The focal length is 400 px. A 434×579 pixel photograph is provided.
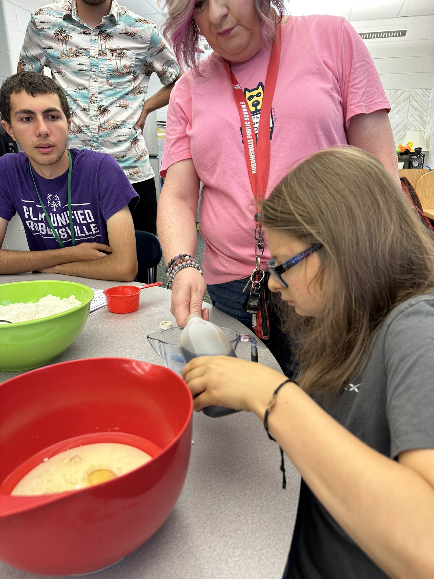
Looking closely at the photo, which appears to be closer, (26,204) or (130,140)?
(26,204)

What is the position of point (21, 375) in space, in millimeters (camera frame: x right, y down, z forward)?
(-271, 119, 561)

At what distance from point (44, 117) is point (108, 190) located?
387 mm

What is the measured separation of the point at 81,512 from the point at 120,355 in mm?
544

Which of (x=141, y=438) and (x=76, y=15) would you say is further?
(x=76, y=15)

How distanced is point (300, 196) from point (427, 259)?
224mm

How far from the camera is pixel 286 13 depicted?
1.00 meters

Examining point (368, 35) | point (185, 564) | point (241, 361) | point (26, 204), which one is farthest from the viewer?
point (368, 35)

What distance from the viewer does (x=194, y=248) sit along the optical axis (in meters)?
1.08

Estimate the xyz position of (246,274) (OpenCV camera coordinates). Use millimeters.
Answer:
(77, -40, 1060)

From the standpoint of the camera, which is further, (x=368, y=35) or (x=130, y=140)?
(x=368, y=35)

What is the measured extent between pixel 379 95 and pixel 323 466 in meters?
0.83

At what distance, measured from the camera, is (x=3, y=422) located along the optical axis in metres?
0.54

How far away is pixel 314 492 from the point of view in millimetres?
468

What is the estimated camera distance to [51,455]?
0.57 m

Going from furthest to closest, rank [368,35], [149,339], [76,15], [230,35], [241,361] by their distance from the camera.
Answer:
[368,35]
[76,15]
[230,35]
[149,339]
[241,361]

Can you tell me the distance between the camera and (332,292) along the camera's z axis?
64 centimetres

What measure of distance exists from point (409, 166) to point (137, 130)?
11.7 feet

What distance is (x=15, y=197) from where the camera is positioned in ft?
5.53

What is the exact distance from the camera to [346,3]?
522 cm

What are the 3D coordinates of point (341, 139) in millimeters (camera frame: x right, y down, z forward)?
(299, -359, 967)

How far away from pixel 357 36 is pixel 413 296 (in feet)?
2.19

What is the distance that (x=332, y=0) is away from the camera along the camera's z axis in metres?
5.12
